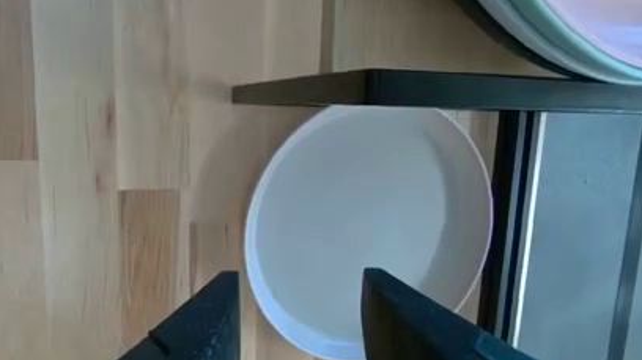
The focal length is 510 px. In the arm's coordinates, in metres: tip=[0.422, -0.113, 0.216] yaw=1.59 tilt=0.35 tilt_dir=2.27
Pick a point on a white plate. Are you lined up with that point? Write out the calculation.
White plate: at (370, 198)
Spot straight below the gripper: (178, 185)
Error right in the image ~ 0.136 m
Error up in the image ~ -0.013 m
Image right, in the arm's axes = (cos(yaw), sin(yaw)) = (cos(1.59), sin(1.59)) = (-0.019, 1.000)
Image up, in the arm's axes = (-sin(yaw), cos(yaw)) = (-1.000, -0.019)
Move = error right * image right + error up * image up = 0.136 * (-0.019, 1.000) + (-0.013) * (-1.000, -0.019) = (0.010, 0.136) m
Target = tip + move = (0.422, -0.113) + (0.010, 0.136) = (0.432, 0.023) m
Distance to move = sqrt(0.010**2 + 0.136**2) = 0.136 m
Lined up (within 0.02 m)? 0.136 >= 0.02, so no
